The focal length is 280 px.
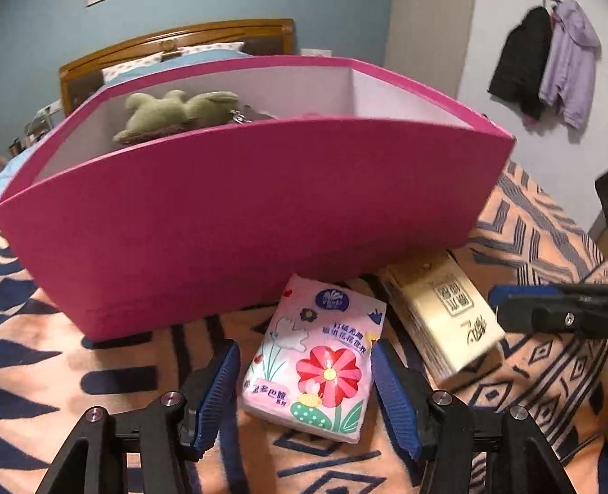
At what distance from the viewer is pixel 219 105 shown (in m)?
0.23

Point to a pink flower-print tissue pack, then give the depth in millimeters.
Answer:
(317,362), 110 millimeters

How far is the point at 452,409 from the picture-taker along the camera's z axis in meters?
0.06

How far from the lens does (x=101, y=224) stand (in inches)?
3.35

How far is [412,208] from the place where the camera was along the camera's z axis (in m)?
0.15

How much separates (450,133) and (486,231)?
6.30 inches

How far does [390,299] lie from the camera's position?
6.48 inches

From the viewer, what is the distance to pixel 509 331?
0.351 feet

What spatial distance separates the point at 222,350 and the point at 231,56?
1.87m

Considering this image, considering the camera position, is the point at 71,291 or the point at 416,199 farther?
the point at 416,199

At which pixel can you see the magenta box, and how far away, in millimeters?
(259, 209), 113 millimeters

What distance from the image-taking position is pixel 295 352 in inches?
4.43

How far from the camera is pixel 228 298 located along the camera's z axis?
146mm

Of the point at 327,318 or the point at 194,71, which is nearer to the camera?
the point at 327,318

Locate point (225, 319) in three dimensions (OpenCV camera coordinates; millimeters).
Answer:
(-45, 41, 150)

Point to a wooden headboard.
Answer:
[178, 42]

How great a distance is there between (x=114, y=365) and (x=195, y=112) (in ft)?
0.73

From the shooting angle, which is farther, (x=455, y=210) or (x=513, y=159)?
(x=513, y=159)

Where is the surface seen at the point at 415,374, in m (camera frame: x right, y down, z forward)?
(0.040, 0.044, 0.084)

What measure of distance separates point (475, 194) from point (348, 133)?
0.390 feet
